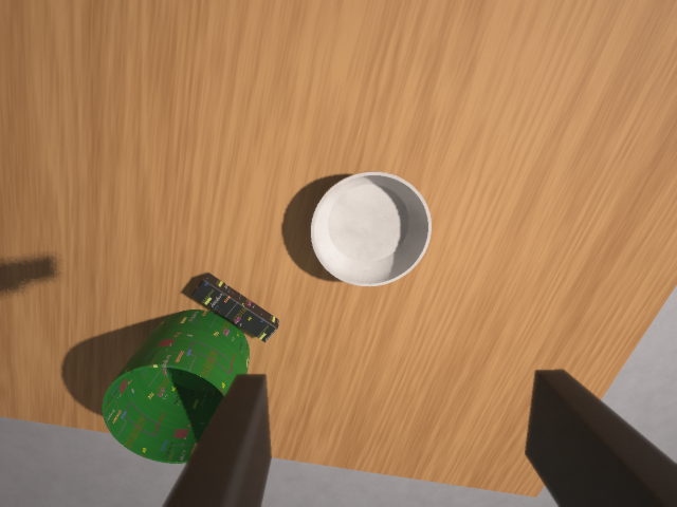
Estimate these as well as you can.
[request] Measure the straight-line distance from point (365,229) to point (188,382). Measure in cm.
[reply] 24.1
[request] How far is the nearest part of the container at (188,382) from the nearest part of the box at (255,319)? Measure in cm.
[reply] 0.9
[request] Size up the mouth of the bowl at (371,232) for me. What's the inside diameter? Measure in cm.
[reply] 9.4
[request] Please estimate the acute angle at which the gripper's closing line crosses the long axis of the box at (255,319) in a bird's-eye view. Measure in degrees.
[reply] 41
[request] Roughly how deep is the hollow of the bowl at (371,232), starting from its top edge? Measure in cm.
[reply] 2.1
